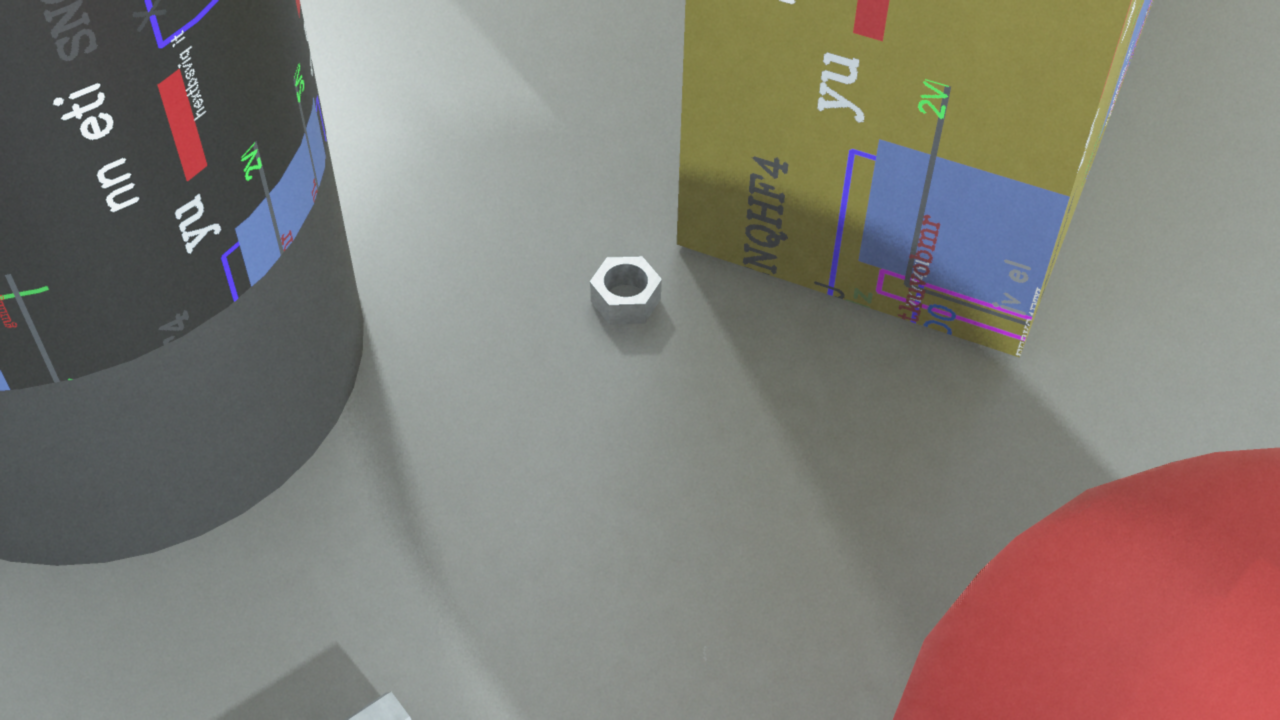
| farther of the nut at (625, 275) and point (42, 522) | the nut at (625, 275) |
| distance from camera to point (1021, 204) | 22 cm |
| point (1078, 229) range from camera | 26 cm |
